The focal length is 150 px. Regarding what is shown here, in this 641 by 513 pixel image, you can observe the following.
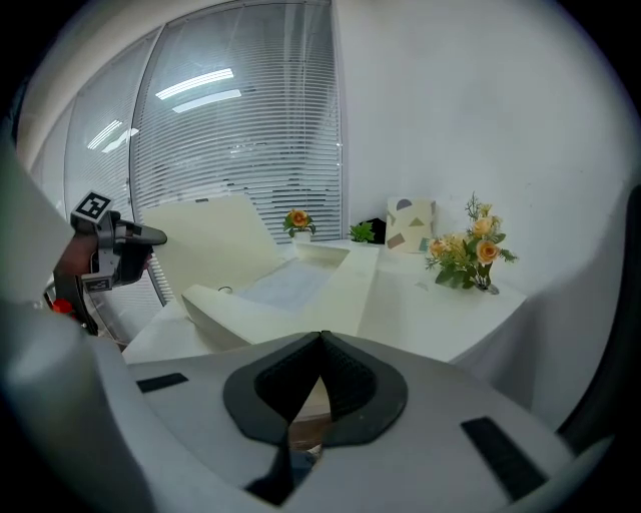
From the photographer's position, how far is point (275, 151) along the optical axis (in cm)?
55.1

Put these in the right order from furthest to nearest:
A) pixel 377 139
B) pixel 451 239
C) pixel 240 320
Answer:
pixel 377 139, pixel 451 239, pixel 240 320

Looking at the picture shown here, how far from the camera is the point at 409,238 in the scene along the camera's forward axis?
471mm

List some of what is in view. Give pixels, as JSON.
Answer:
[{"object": "lid", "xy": [209, 245]}]

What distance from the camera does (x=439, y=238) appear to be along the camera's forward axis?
0.889 ft

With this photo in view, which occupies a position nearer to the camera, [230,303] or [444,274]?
[230,303]

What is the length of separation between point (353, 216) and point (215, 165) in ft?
2.105

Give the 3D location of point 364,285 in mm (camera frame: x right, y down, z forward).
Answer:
(55, 38, 192)

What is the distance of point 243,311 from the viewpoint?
14.1 centimetres

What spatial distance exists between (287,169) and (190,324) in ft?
2.050

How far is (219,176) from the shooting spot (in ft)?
1.736

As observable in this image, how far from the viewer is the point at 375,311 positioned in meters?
0.228

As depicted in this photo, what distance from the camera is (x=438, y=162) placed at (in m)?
0.417

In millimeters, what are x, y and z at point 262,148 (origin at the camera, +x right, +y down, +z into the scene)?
(-248, -451, 535)

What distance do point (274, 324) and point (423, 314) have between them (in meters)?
0.219

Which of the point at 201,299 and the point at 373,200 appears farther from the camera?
the point at 373,200

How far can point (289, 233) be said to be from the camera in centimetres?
51.4

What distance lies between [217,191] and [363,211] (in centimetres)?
64.4
